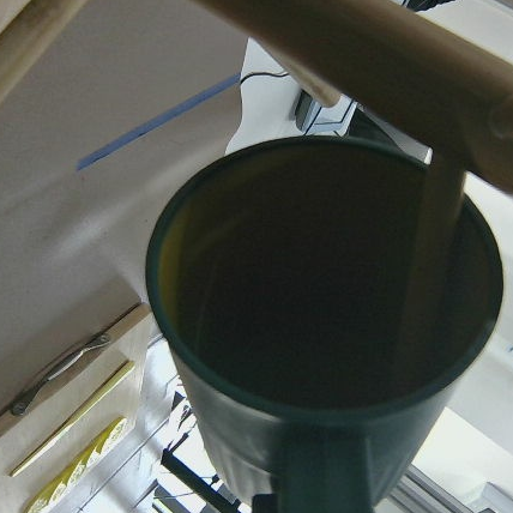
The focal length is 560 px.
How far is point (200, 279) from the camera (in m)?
0.150
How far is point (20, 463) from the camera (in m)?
0.593
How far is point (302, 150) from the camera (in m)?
0.141
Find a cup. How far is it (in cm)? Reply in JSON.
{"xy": [324, 414], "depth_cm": 9.4}
